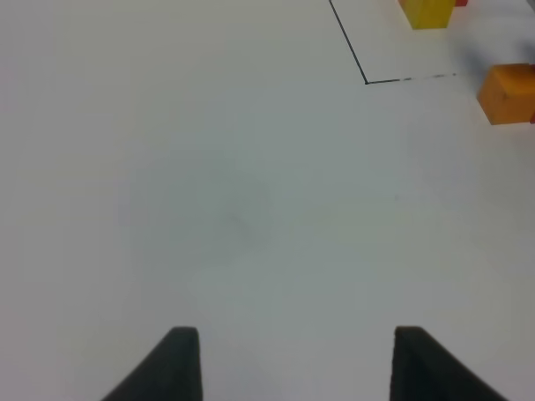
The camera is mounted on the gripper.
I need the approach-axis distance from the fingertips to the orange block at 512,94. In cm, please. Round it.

39 centimetres

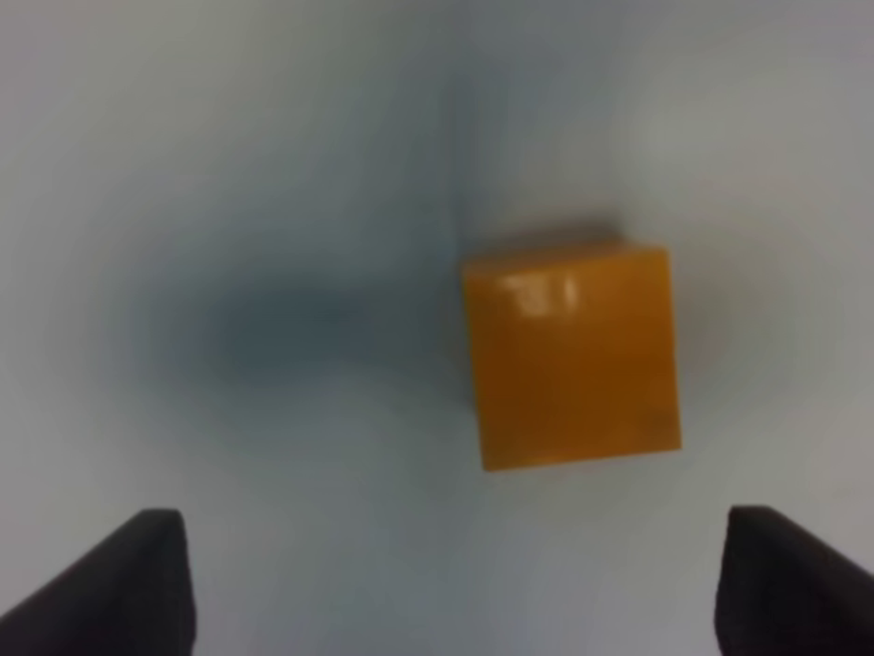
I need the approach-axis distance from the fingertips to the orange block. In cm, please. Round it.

5 centimetres

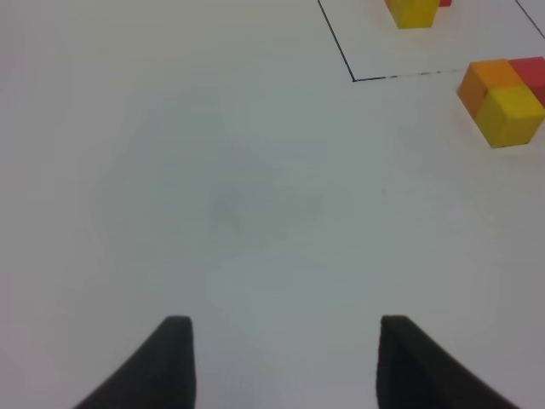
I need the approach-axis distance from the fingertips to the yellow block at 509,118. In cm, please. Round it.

36 centimetres

